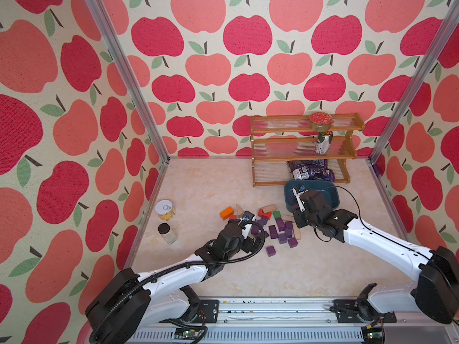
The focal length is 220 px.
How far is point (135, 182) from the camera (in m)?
0.977
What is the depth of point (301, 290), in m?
0.802
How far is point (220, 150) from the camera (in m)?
1.236
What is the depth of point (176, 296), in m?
0.618
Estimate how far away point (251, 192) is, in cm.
109.2
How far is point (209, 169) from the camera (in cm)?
118.4
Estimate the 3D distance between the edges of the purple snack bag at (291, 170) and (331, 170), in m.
0.202
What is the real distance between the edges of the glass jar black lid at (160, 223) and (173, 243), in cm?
10.4
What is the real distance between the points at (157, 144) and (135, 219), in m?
0.417
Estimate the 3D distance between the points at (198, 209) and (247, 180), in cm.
28.4
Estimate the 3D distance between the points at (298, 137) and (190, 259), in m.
0.835
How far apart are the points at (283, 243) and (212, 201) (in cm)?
39.1
